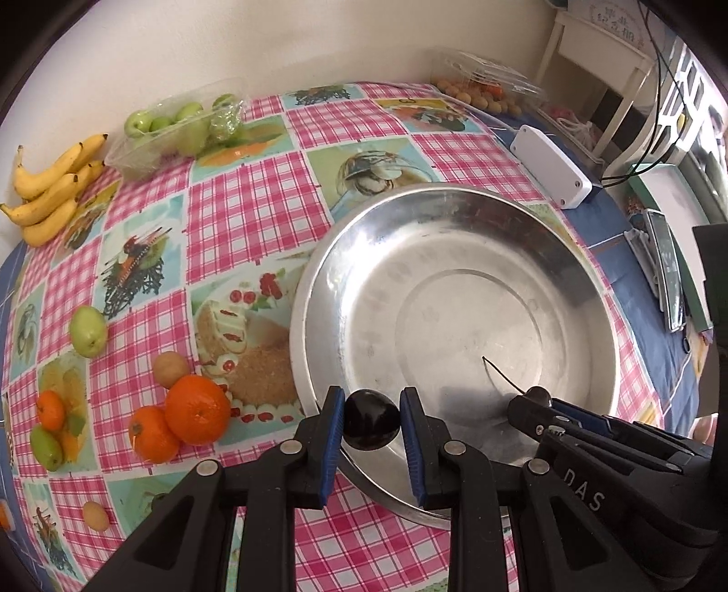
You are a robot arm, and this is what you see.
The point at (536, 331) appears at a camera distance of 187 millimeters.
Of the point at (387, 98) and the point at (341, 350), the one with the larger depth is the point at (387, 98).
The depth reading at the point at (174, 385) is 126 millimeters.
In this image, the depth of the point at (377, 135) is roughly 259 millimeters.
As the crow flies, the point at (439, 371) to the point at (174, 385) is 160 millimeters.
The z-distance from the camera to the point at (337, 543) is 126 millimeters.
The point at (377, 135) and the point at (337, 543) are 363 millimeters apart.
